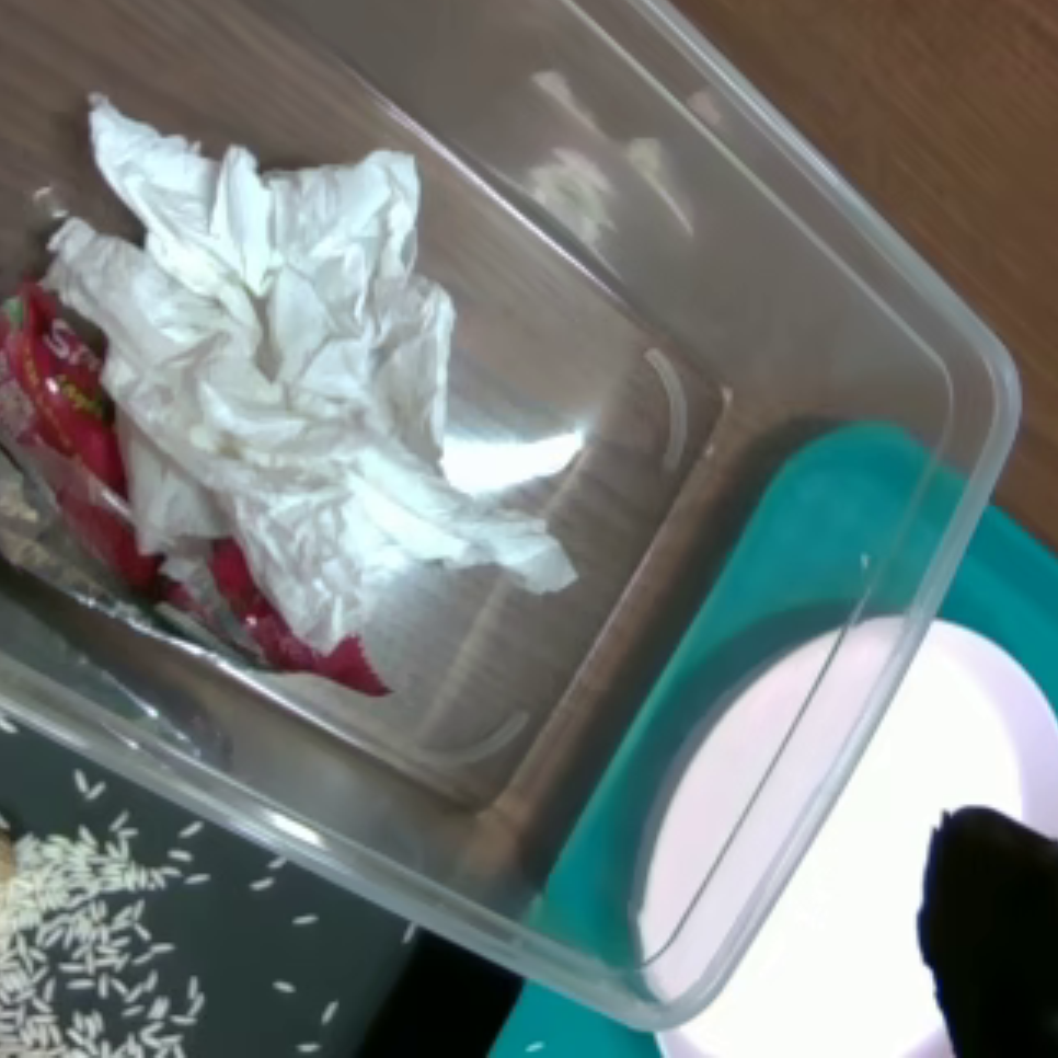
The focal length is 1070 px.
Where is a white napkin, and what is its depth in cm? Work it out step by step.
Pixel: (274, 323)
Edges: (118, 425), (446, 296)
Size in pixels = √((446 − 118)² + (425 − 296)²) = 352 px
True size ≈ 8.8 cm
Distance = focal length × true size / size in pixels = 1070 × 8.8 / 352 = 26.8 cm
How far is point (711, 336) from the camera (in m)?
0.347
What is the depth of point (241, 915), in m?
0.304
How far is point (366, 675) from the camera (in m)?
0.276
